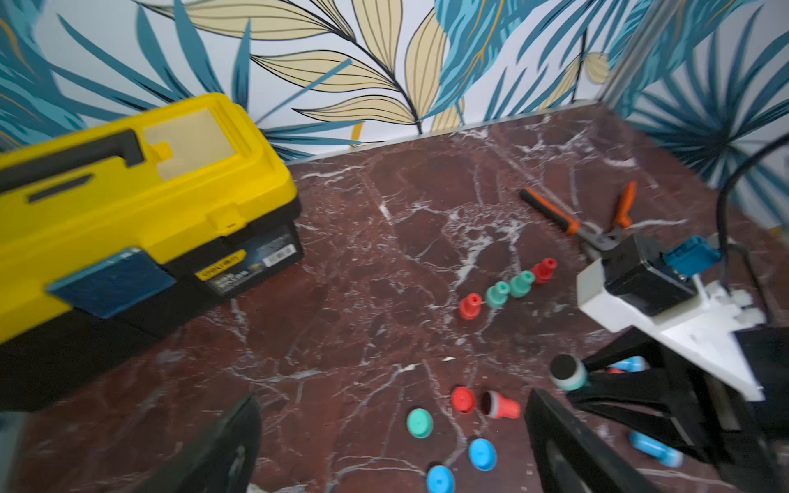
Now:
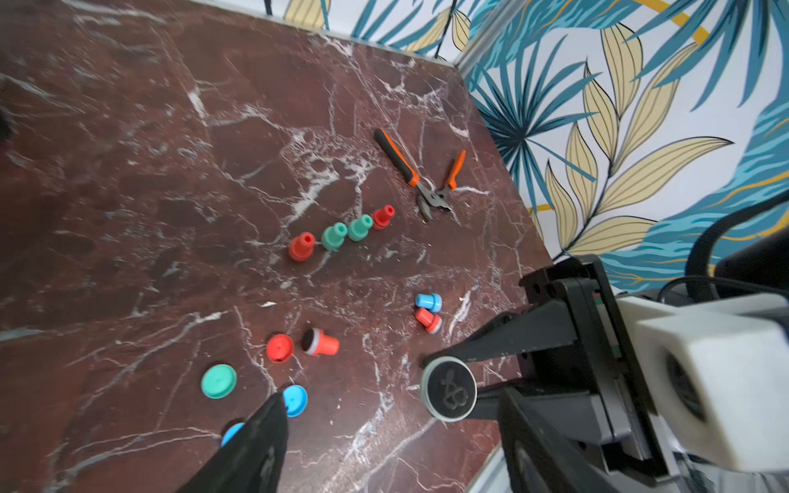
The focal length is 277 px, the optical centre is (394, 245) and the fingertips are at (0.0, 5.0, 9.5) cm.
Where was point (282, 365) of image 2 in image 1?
[468, 417]
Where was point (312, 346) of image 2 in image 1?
[493, 409]
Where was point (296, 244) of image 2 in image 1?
[464, 305]
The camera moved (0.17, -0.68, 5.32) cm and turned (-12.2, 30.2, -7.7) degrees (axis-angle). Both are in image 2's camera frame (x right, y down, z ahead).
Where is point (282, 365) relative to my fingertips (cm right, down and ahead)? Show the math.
In image 1: (468, 417)
Lens distortion: small, but non-square pixels can throw off triangulation
Depth ≈ 29.2 cm
Right of the camera ≈ -11.7 cm
Down from the camera ≈ 11.9 cm
From the fingertips = (right, down, depth) − fingertips = (-11.7, 11.9, 29.2) − (0.0, 5.0, 9.5) = (-11.7, 6.9, 19.7) cm
Would the fingertips close on that exact spot? no
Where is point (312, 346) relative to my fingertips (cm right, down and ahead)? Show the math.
In image 1: (493, 409)
Lens distortion: small, but non-square pixels can throw off triangulation
Depth ≈ 29.0 cm
Right of the camera ≈ -8.6 cm
Down from the camera ≈ 9.9 cm
From the fingertips = (right, down, depth) − fingertips = (-8.6, 9.9, 29.0) − (0.0, 5.0, 9.5) = (-8.6, 4.9, 19.5) cm
Would the fingertips close on that exact spot? no
